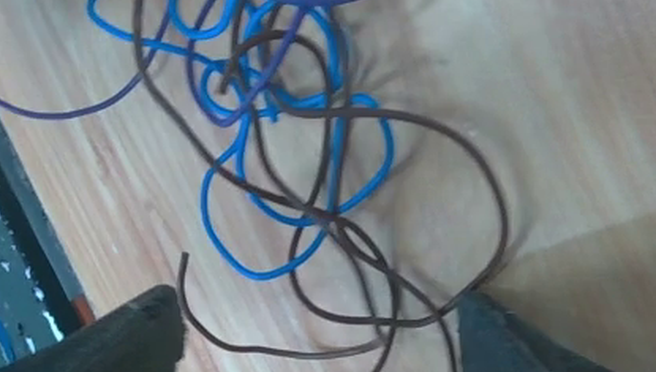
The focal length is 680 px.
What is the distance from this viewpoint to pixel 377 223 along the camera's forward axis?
161 millimetres

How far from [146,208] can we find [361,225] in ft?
0.303

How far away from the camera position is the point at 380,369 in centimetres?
17.5

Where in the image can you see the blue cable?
(337, 159)

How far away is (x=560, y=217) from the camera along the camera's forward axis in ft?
0.424

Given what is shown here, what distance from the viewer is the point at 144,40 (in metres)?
0.194

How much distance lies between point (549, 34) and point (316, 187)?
0.069m

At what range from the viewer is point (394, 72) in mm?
145

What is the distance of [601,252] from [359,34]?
0.222 feet

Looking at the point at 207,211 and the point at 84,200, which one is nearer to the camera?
the point at 207,211

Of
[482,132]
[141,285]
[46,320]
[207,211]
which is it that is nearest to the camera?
[482,132]

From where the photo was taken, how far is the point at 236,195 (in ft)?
0.635

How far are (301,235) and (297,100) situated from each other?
0.037 metres

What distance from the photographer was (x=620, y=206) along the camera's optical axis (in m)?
0.121

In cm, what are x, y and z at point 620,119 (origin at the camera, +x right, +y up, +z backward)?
(5.1, 1.1, -11.7)

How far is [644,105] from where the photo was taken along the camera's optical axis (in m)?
0.113

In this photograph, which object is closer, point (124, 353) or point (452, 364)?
point (124, 353)

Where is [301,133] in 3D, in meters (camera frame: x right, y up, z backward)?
(-0.006, 0.013, -0.169)
